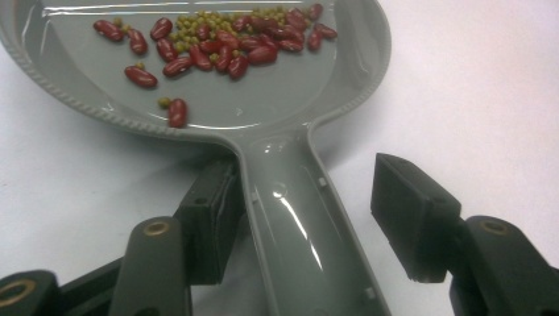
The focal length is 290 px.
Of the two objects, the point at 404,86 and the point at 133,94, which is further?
the point at 404,86

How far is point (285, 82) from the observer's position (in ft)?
0.508

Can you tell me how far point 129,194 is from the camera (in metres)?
0.120

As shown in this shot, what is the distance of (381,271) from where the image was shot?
0.396 ft

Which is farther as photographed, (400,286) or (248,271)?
(400,286)

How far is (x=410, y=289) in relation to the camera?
0.119m

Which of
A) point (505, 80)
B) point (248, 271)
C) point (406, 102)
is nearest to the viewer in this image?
point (248, 271)

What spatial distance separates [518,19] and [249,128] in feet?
0.864

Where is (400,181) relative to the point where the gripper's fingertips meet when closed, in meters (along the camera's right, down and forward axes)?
(0.024, -0.001, -0.034)

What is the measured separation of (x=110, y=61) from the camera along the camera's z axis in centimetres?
13.4

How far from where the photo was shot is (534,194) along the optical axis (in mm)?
154

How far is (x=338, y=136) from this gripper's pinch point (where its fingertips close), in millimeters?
45

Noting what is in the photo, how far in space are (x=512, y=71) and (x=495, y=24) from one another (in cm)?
5.4

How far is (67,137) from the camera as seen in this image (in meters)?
0.126

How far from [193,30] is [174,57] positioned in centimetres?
2.5

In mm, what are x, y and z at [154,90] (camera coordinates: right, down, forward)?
(-57, -31, 130)

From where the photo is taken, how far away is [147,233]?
0.061m

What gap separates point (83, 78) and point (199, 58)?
0.052 m

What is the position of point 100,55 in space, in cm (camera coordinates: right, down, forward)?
(-8.5, -4.9, 13.5)

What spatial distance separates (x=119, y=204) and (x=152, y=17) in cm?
10.9

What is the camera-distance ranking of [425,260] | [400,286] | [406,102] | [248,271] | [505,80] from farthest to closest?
[505,80]
[406,102]
[400,286]
[248,271]
[425,260]

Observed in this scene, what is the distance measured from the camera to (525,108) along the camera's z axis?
0.186m

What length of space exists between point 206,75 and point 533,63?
238 millimetres

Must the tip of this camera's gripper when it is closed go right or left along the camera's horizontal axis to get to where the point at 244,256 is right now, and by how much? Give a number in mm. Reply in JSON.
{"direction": "left", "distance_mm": 22}

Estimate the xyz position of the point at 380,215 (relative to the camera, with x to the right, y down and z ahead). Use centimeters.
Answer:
(3.2, 1.8, 9.0)

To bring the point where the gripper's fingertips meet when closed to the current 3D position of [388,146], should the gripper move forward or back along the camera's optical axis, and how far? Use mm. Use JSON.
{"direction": "forward", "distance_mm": 39}

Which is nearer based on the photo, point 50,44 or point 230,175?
point 230,175
